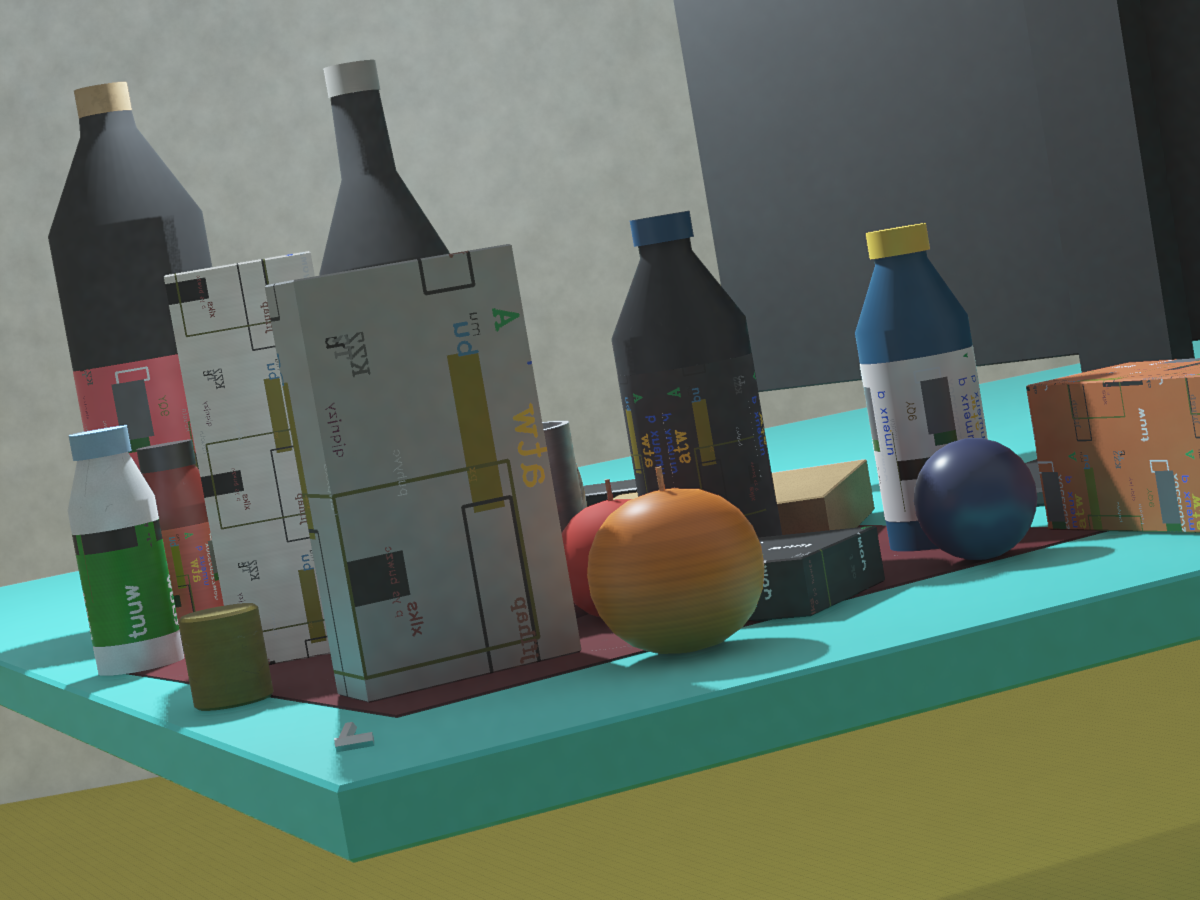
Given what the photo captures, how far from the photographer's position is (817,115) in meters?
1.545

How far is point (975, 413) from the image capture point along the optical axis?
1.299 meters

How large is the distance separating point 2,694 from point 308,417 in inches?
18.75

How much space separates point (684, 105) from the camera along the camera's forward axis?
4.575m

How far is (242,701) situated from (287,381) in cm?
14.7

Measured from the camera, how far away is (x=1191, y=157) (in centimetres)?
139.8

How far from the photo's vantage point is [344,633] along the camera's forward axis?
3.705 ft

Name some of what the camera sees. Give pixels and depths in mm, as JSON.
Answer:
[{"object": "cylinder", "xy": [226, 656], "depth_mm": 1167}, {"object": "box", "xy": [423, 471], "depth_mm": 1128}]

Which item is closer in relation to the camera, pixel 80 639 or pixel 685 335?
pixel 685 335

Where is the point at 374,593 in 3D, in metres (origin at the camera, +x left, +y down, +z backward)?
(0.095, 0.061, -1.119)

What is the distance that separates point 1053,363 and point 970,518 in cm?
348.8

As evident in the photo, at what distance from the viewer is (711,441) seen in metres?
1.273

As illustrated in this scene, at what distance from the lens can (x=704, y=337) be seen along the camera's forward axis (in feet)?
4.170

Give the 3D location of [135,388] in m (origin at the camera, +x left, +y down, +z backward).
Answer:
(0.258, -0.034, -1.469)

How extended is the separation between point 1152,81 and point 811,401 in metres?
3.219

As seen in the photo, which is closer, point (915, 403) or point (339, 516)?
point (339, 516)

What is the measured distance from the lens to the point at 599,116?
457.1 centimetres

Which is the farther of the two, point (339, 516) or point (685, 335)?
point (685, 335)
